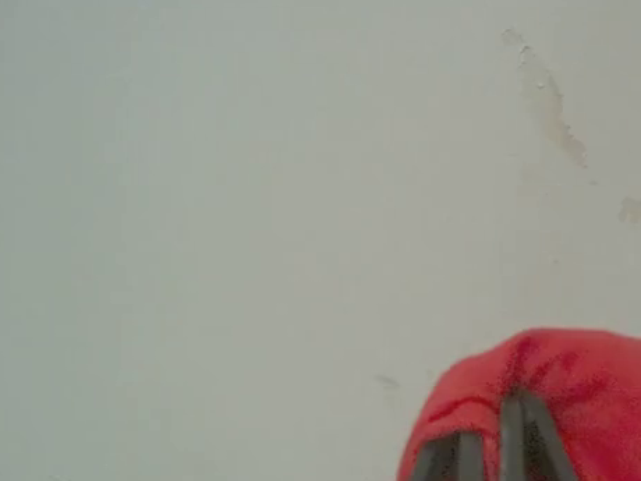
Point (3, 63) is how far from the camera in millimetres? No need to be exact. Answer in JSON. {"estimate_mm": 413}
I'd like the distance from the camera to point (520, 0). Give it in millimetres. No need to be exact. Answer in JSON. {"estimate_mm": 387}
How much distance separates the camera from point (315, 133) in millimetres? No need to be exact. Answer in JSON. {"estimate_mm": 396}
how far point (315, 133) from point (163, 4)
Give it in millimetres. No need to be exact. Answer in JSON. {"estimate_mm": 100}
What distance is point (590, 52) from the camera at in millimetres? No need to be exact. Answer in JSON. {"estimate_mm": 385}
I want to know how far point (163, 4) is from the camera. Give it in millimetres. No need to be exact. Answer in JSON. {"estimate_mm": 407}
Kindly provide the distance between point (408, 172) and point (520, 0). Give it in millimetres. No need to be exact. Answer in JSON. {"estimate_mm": 115}
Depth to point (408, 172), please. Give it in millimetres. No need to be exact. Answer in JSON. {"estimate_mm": 392}
